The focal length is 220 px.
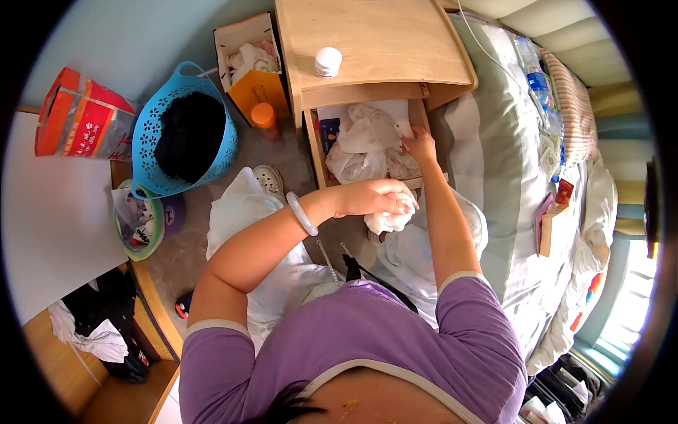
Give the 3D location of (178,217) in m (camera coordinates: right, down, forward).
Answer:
(-0.621, 0.029, 0.729)

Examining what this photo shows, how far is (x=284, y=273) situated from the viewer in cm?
36.6

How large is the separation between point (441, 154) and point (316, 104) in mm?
392

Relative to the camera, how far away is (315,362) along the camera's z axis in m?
0.20

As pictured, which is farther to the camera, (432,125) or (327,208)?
(432,125)

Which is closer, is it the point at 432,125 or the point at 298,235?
the point at 298,235

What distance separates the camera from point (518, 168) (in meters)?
0.36

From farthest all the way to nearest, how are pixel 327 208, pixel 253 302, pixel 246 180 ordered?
pixel 246 180 → pixel 253 302 → pixel 327 208

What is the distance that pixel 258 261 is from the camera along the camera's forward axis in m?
0.26

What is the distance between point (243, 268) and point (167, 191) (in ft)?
1.54

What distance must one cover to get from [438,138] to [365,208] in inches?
18.40

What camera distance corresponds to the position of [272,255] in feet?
0.89

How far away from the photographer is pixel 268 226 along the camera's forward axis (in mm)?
273

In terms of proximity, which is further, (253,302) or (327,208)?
(253,302)

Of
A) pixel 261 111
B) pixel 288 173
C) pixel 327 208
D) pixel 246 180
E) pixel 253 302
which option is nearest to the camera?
pixel 327 208

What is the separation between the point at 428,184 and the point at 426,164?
0.04 meters

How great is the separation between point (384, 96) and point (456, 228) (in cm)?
39.9

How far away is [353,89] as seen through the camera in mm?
506

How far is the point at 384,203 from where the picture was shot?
0.27 meters

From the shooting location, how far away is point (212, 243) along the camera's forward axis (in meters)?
0.31

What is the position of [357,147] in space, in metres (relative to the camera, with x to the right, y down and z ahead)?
(0.070, -0.165, 0.545)

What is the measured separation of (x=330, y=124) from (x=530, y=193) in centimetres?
59.4

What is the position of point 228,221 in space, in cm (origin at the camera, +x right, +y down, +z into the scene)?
(-15.2, 1.7, 30.2)
